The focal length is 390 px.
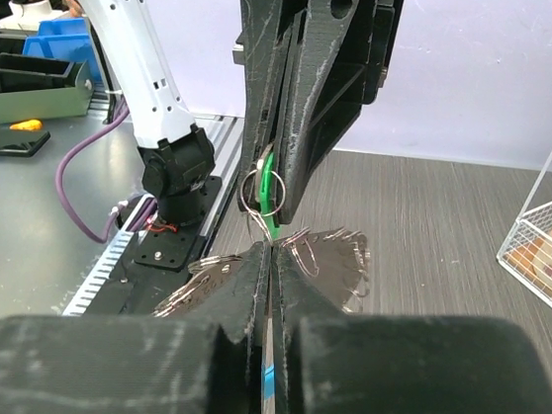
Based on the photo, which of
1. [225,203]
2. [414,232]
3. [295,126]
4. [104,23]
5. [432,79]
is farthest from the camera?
[432,79]

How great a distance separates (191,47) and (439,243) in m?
0.56

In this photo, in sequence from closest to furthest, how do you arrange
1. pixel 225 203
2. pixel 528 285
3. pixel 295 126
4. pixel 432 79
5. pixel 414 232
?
pixel 295 126 < pixel 528 285 < pixel 414 232 < pixel 225 203 < pixel 432 79

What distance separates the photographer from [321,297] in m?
0.09

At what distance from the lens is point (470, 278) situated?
50.1 cm

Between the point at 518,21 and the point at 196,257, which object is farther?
the point at 518,21

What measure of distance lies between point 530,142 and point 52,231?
0.84 meters

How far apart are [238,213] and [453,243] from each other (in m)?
0.32

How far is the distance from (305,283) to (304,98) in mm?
71

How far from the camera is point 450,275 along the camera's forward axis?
1.658ft

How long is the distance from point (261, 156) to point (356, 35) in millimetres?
65

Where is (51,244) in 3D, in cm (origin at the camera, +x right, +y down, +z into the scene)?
(-31.6, 5.3, 54.3)

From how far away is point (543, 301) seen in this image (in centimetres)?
47.4

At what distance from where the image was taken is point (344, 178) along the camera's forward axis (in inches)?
26.04

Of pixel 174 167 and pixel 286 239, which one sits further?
pixel 286 239

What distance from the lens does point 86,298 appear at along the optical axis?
47.6cm

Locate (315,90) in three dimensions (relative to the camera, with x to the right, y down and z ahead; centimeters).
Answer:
(1.4, -4.2, 14.0)

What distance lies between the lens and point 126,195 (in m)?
0.63

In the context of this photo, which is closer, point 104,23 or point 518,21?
point 104,23

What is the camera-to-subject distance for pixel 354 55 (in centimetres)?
16.4

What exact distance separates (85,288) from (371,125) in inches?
22.51

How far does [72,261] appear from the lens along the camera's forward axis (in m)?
0.52

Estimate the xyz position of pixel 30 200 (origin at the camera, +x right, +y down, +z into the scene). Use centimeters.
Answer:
(-39.2, -1.1, 61.4)
